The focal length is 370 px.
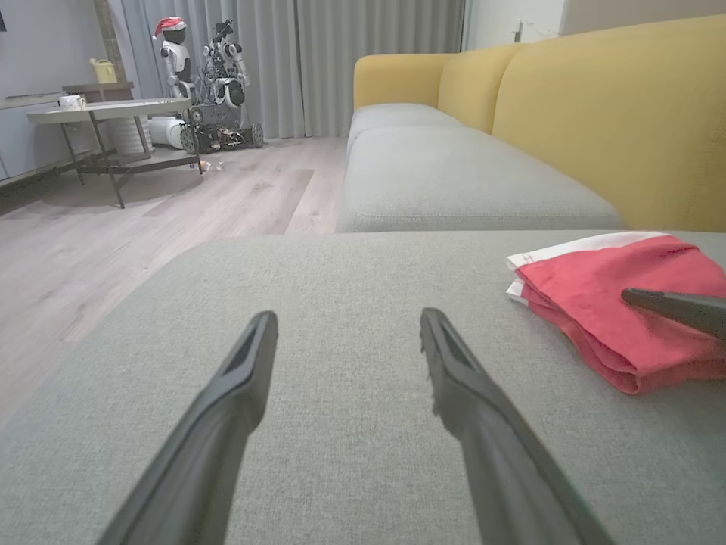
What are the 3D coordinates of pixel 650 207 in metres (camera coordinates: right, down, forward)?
(0.551, -0.125, 0.723)

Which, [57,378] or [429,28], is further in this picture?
[429,28]

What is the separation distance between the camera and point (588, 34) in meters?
1.066

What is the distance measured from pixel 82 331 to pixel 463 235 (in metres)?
0.996

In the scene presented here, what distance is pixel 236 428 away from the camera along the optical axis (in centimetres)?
7.2

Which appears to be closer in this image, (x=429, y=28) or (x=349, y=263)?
(x=349, y=263)

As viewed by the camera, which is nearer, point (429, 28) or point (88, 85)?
point (88, 85)

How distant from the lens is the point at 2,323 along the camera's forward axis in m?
0.948

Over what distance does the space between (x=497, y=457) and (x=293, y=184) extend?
7.263 ft

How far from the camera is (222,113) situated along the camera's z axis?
314.6cm

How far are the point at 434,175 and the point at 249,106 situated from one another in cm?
331.3

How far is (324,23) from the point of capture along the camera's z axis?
328.8 cm

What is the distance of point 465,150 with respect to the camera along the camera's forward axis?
3.543 ft

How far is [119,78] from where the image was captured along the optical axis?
8.959 ft

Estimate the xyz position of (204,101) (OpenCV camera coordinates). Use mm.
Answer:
(-1391, -1506, 3221)

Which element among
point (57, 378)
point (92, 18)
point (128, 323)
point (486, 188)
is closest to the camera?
point (57, 378)

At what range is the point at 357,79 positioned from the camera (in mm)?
2758

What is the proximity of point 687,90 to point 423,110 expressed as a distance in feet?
5.579

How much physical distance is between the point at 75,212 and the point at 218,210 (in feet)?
2.420

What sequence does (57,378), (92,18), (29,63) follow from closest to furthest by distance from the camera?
1. (57,378)
2. (29,63)
3. (92,18)

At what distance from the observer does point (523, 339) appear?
1.002 feet

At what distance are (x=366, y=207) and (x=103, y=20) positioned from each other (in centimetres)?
328.7

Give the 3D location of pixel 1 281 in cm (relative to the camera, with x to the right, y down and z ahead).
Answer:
(-122.1, 2.9, 115.3)
